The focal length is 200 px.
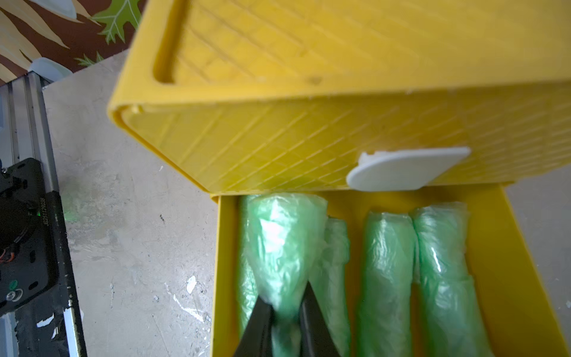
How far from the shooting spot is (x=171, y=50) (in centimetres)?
6.4

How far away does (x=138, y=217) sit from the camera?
0.909ft

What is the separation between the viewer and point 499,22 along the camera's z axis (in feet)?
0.213

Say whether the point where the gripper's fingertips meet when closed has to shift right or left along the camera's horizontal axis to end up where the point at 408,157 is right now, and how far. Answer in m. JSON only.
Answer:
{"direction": "right", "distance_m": 0.042}

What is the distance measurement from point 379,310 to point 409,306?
0.024 m

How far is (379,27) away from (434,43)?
0.018 m

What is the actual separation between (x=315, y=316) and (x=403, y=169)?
60mm

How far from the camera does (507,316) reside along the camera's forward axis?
0.126 meters

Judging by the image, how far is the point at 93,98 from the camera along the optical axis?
1.192ft

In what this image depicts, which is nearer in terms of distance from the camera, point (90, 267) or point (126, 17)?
point (90, 267)

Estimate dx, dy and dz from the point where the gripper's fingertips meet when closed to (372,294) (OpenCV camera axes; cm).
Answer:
(6.0, 2.5, 4.3)

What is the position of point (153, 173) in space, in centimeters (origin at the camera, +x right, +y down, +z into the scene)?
(-19.6, -0.6, 30.0)

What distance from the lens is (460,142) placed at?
7.6cm

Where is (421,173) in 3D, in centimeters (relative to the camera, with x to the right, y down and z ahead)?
(5.4, -0.2, 7.8)

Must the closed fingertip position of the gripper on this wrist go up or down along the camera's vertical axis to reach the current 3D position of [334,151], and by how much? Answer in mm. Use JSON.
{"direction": "up", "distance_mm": 60}

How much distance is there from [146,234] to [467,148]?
327 mm

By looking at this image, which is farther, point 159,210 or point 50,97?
point 50,97

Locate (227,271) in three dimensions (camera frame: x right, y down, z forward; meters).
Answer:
(-0.036, 0.056, 0.128)

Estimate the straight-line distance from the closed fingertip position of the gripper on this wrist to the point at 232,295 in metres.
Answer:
0.052

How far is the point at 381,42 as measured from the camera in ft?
0.211

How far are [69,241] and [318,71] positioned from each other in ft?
1.255

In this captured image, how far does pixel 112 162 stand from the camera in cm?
31.1

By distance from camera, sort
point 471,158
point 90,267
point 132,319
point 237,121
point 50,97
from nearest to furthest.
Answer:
1. point 237,121
2. point 471,158
3. point 132,319
4. point 90,267
5. point 50,97

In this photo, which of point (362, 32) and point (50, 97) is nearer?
point (362, 32)

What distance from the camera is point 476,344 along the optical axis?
123 mm

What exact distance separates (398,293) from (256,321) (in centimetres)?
11.3

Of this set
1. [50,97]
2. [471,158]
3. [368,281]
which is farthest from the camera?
[50,97]
